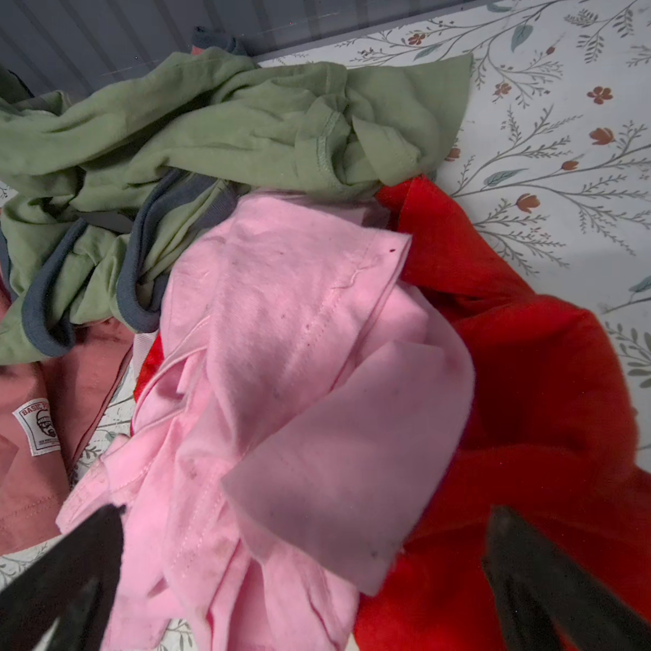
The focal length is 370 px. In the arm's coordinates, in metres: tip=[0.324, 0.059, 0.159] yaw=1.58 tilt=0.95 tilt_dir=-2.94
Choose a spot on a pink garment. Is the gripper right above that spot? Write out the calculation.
Pink garment: pixel (276, 471)
Going straight down, the gripper lands at: (323, 523)
Gap right in the image ≈ -0.015 m
Gap up in the image ≈ 0.014 m
Image right, in the arm's axes = (cos(yaw), sin(yaw)) = (cos(1.58), sin(1.58)) = (-0.009, 1.000)
Image up, in the arm's axes = (-sin(yaw), cos(yaw)) = (-1.000, -0.009)
Move = gap right × image right + gap up × image up = -0.015 × (-0.009, 1.000) + 0.014 × (-1.000, -0.009) = (-0.014, -0.015) m
Goal = tip + move = (0.324, 0.059) + (-0.014, -0.015) = (0.310, 0.044) m
Length of the move = √((-0.014)² + (-0.015)²) = 0.021 m
Lined up (within 0.02 m)? 0.021 ≥ 0.02, so no
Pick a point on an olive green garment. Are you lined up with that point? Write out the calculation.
Olive green garment: pixel (323, 129)
Going straight down, the gripper lands at: (323, 523)
Gap right in the image ≈ -0.004 m
Gap up in the image ≈ 0.222 m
Image right, in the arm's axes = (cos(yaw), sin(yaw)) = (cos(1.58), sin(1.58)) = (-0.009, 1.000)
Image up, in the arm's axes = (-sin(yaw), cos(yaw)) = (-1.000, -0.009)
Move = gap right × image right + gap up × image up = -0.004 × (-0.009, 1.000) + 0.222 × (-1.000, -0.009) = (-0.222, -0.006) m
Goal = tip + move = (0.324, 0.059) + (-0.222, -0.006) = (0.102, 0.053) m
Length of the move = √((-0.222)² + (-0.006)²) = 0.222 m
Lined up (within 0.02 m)? 0.222 ≥ 0.02, so no
